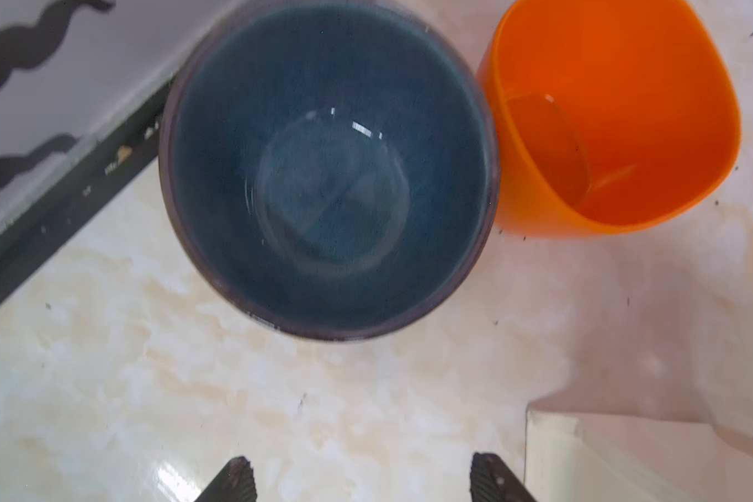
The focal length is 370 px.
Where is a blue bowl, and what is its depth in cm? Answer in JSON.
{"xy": [330, 142], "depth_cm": 20.9}
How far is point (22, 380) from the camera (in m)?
0.19
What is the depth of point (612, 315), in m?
0.23
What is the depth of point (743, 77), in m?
0.26
